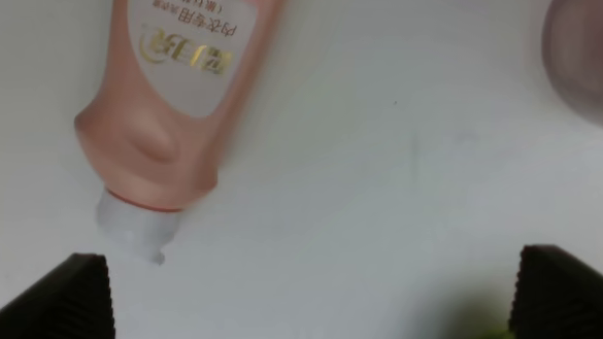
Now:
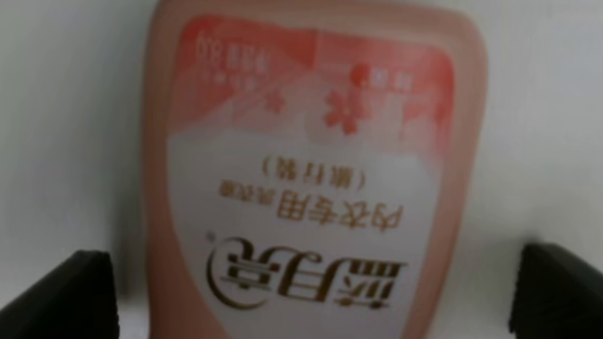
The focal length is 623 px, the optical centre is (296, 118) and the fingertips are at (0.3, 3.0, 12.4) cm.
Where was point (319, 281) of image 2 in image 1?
[191, 55]
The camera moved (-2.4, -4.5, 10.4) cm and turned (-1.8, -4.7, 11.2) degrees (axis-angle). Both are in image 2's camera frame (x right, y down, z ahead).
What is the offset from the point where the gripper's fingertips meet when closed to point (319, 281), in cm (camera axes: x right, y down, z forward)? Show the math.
Same point in image 1: (191, 55)
Lens distortion: small
Corrected for the turn = (191, 55) rotated by (1.8, 4.7, -11.2) degrees = (230, 53)
Shift in y = 53 - 281 = -228 px
Pixels from centre = 53 - 118 = -65 px
Depth = (focal length * move down - pixels from centre * move ahead) / shift = (623 * (-4.5) - (-65) * 10.4) / (-228) = (-2803.5 - (-676)) / (-228) = -2127.5 / (-228) = 9.3 cm
Right of the camera = (x - centre x) * depth / focal length = (319 - 296) * 9.3 / 623 = 0.3 cm
Down from the camera = (y - centre y) * depth / focal length = (281 - 118) * 9.3 / 623 = 2.4 cm
Offset = (right, down, depth) - fingertips = (0.3, 2.4, 9.3) - (0.3, 3.0, 12.4) = (0.0, -0.6, -3.1) cm
Between the fingers? maybe
